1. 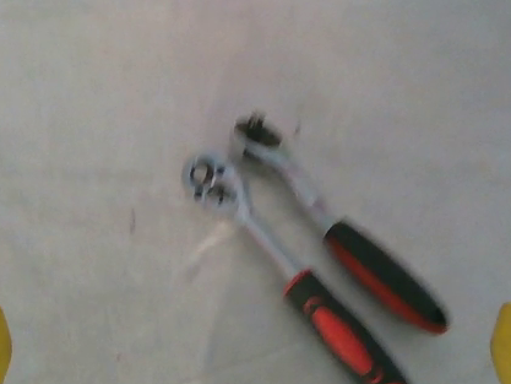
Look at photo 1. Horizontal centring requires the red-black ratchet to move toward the left.
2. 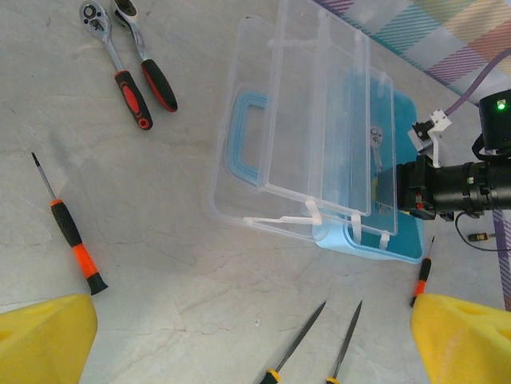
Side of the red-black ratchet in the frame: left.
